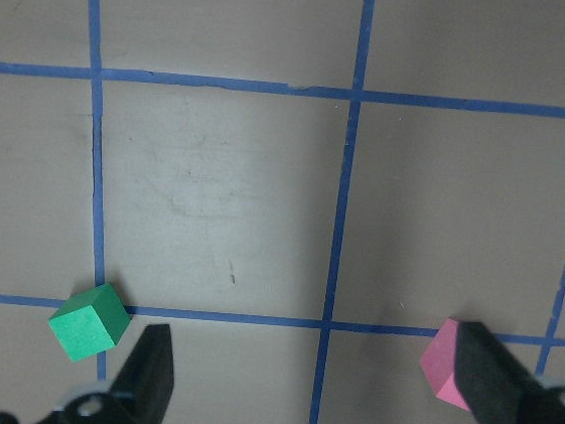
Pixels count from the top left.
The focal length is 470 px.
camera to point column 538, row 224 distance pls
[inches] 18.6
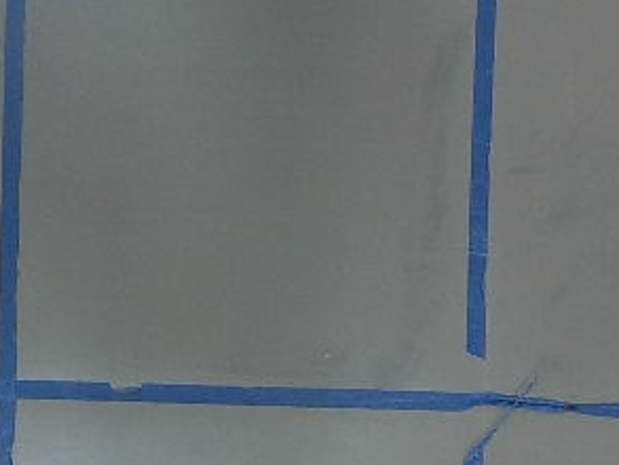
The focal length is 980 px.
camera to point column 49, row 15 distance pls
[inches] 20.9
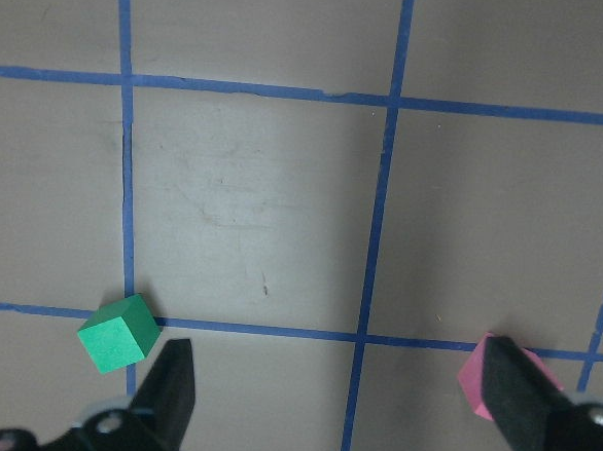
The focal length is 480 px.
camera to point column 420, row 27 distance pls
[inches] 16.4
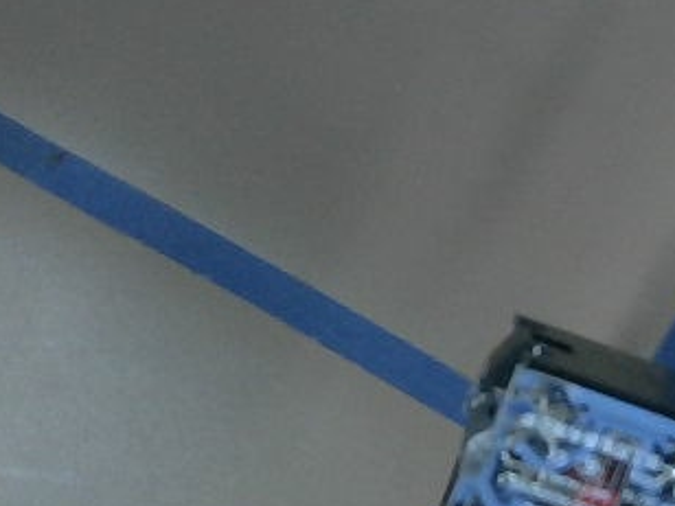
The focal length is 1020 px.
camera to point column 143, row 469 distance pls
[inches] 9.0
